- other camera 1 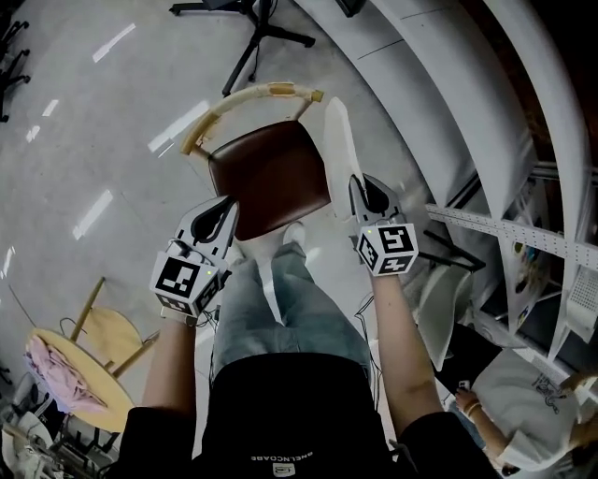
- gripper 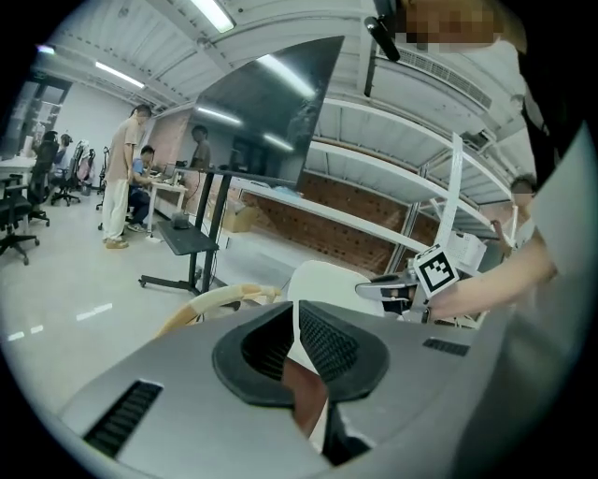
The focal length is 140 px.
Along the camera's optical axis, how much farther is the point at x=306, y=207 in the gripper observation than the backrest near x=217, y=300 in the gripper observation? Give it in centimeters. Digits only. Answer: 62.9
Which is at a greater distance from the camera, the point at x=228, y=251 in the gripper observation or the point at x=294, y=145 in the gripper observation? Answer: point at x=228, y=251 in the gripper observation
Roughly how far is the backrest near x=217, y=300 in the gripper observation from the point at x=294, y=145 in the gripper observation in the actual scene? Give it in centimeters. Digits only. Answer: 48.2
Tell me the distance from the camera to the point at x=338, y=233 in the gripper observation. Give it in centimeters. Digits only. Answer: 150.4
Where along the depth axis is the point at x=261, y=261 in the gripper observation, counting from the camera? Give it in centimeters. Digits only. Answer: 175.9
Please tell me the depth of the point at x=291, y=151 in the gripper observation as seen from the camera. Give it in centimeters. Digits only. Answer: 38.9
